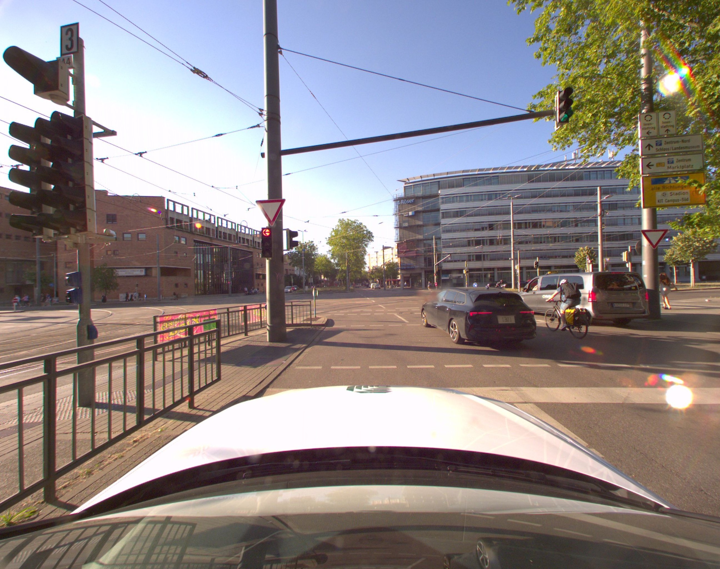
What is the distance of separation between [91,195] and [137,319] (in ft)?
51.6

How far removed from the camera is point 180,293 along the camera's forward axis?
5700 centimetres

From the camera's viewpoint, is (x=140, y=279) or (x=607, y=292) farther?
(x=140, y=279)

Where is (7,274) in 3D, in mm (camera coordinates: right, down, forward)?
(-68925, -1558, 51876)

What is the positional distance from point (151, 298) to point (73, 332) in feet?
168

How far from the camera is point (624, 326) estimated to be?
8.93 meters

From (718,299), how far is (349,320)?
893 inches

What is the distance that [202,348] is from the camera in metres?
3.50

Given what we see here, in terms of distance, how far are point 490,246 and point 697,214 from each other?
5042 centimetres

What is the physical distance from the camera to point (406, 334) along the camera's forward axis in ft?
27.0

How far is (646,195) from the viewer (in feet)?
33.1

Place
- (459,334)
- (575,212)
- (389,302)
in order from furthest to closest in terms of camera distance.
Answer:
(575,212)
(389,302)
(459,334)

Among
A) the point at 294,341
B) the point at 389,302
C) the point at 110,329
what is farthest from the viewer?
the point at 389,302

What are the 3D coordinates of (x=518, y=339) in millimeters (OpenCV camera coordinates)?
(3303, 1188, 5789)

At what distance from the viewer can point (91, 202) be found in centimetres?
316

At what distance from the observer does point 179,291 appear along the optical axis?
187 ft

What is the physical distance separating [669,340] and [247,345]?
10875 mm

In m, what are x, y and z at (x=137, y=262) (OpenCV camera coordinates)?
(-44.26, -3.89, 52.48)

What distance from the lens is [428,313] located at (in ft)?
29.5

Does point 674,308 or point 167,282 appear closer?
point 674,308

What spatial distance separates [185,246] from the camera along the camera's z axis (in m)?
58.7

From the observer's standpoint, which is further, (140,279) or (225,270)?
(225,270)

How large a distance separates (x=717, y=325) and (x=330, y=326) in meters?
12.4
